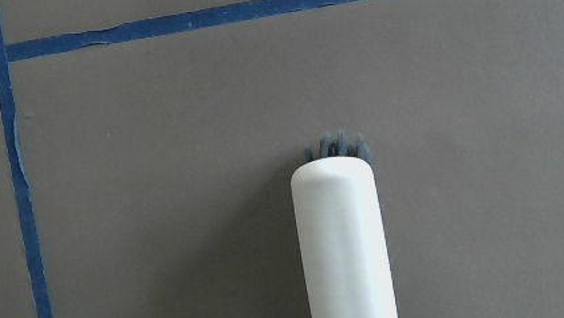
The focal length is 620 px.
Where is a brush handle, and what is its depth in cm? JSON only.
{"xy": [336, 209], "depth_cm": 28.2}
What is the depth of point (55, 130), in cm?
35.5
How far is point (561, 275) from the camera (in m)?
0.33
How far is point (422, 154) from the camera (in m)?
0.34
